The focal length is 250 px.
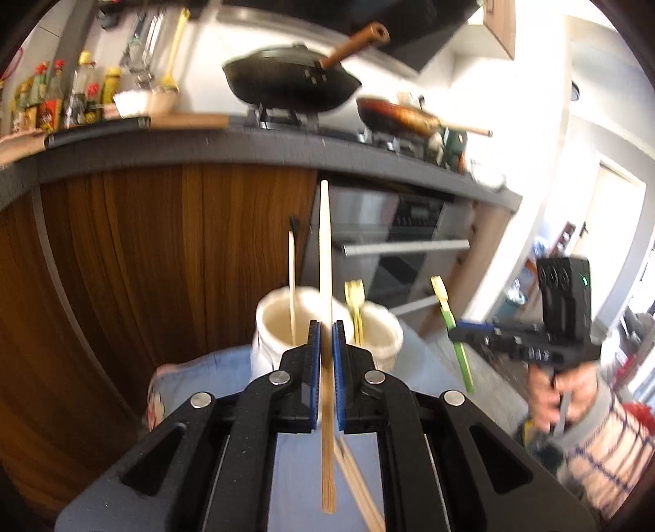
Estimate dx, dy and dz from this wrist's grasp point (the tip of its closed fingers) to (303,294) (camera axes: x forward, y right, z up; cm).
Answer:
(11.1, -2.0, 0.9)

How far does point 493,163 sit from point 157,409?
1.45m

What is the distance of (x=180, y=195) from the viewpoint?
0.31 meters

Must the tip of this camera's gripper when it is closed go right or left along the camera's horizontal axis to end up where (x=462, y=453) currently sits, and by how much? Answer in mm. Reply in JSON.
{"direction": "right", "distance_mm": 35}

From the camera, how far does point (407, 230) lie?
0.59 metres

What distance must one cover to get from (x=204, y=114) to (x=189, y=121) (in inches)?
0.71

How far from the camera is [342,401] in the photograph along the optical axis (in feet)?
0.23

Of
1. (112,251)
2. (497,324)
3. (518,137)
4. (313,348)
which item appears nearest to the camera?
(313,348)

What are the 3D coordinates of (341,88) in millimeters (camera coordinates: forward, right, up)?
(476, 40, 417)

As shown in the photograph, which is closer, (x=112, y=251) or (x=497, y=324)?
(x=497, y=324)

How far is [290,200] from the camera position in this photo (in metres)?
0.40

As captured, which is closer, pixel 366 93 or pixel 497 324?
pixel 497 324

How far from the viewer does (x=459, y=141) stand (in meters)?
1.00

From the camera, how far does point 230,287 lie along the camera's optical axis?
0.43 m

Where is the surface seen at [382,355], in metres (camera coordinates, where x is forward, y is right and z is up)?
(0.243, 0.060, -0.090)

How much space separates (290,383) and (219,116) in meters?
0.29

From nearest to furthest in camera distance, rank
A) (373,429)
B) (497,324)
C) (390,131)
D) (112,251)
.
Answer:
(373,429), (497,324), (112,251), (390,131)

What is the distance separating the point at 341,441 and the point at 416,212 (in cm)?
51.4

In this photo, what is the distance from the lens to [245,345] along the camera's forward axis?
52.6 centimetres

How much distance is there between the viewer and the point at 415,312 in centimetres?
86.1

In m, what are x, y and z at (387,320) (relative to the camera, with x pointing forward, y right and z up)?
(0.295, 0.077, -0.063)

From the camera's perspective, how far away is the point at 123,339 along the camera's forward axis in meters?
0.36

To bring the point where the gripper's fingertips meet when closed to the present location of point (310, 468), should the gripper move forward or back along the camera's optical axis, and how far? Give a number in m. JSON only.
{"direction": "forward", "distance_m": 0.085}

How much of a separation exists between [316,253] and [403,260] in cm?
27.6

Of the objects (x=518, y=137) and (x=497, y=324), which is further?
(x=518, y=137)

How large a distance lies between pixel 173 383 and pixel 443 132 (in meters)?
1.34

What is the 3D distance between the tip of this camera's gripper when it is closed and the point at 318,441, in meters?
0.21
